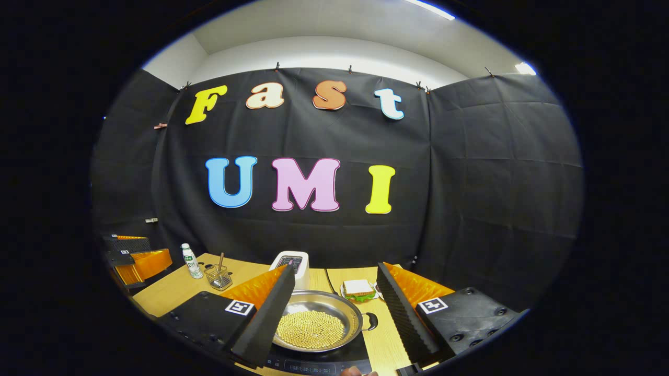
(1) Is point x=300, y=316 less than 7.3 in from the camera?
Solution: No.
(2) Is point x=307, y=146 less than 60 in from the camera?
Solution: Yes.
(3) Is the utensil @ x=218, y=275 less than 10 in from the camera?
Solution: No.
(4) Is point x=318, y=104 less than 30 in from the camera?
Solution: No.
(5) Is point x=212, y=222 less than 20 in from the camera?
Solution: No.
